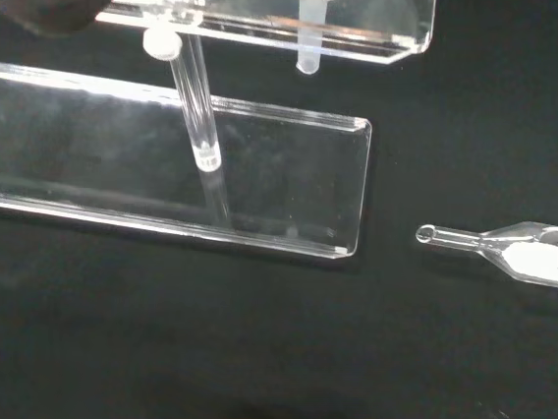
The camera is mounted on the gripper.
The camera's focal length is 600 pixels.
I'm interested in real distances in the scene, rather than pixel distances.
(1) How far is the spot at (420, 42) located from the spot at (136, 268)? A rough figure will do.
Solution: 0.22 m
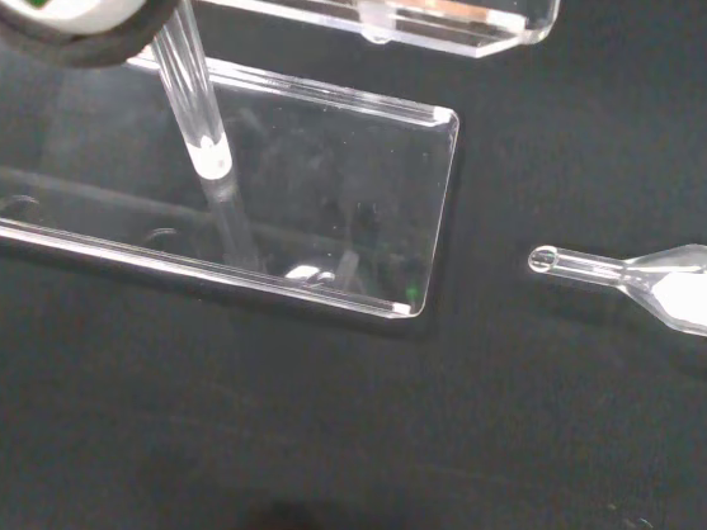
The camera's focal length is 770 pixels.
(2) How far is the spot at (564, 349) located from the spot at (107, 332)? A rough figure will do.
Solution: 0.18 m
